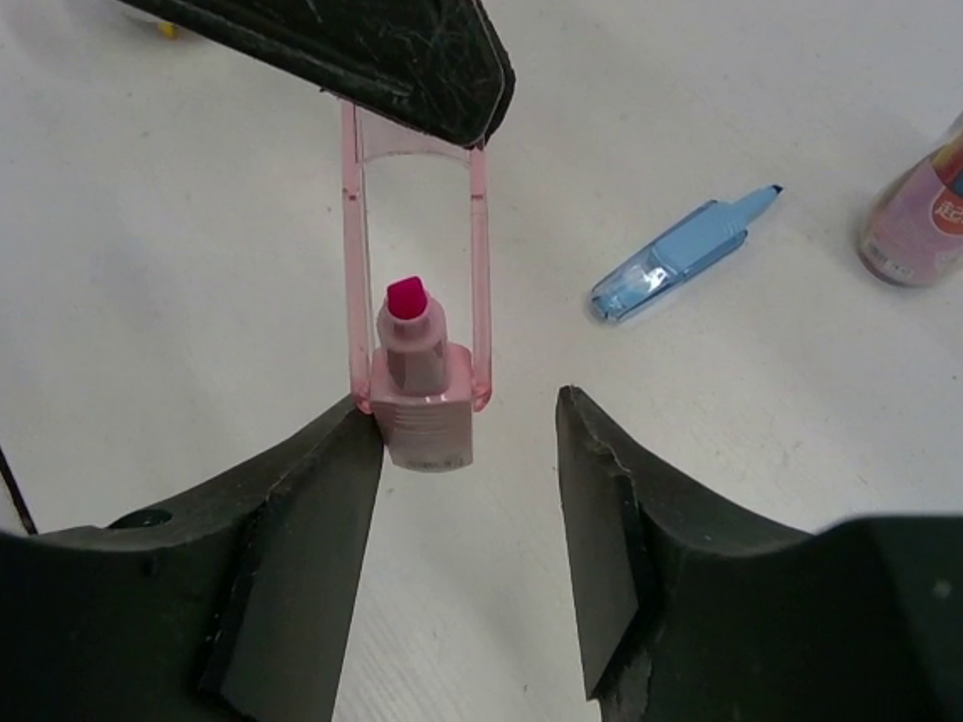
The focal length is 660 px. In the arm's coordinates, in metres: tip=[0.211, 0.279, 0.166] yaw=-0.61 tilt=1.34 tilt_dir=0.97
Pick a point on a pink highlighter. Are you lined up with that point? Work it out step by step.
Pink highlighter: at (414, 377)
Where the gripper would land if it went straight down: (469, 401)
Error right in the picture ~ -0.006 m
Error up in the picture ~ -0.008 m (measured parallel to the ground, though from here the point appears above the landing spot)
Picture right, in the arm's axes = (cos(yaw), sin(yaw)) = (cos(-0.61), sin(-0.61)) = (0.820, -0.573)
Picture up, in the arm's axes = (-sin(yaw), cos(yaw)) = (0.573, 0.820)
Move = error right * picture right + error up * picture up = -0.006 * (0.820, -0.573) + (-0.008) * (0.573, 0.820) = (-0.010, -0.003) m
New position = tip + move = (0.211, 0.279) + (-0.010, -0.003) = (0.201, 0.276) m
Length of the move = sqrt((-0.010)**2 + (-0.003)**2) = 0.010 m
Lined up (within 0.02 m)? 0.010 < 0.02, so yes
